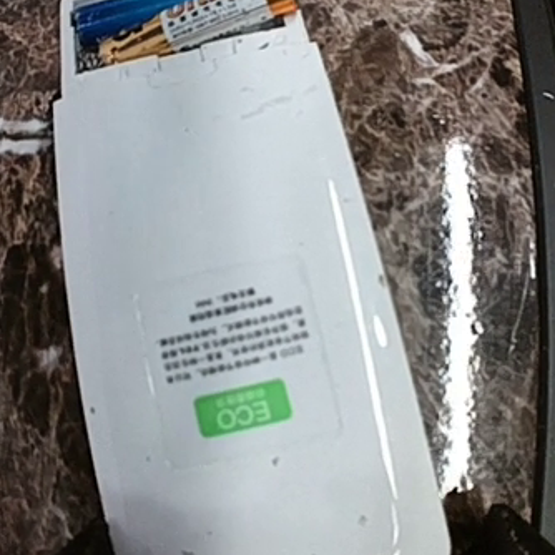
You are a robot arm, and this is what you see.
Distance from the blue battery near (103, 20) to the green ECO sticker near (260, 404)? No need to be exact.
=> About 9cm apart.
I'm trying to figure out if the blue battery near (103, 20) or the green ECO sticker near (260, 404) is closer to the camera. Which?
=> Going with the green ECO sticker.
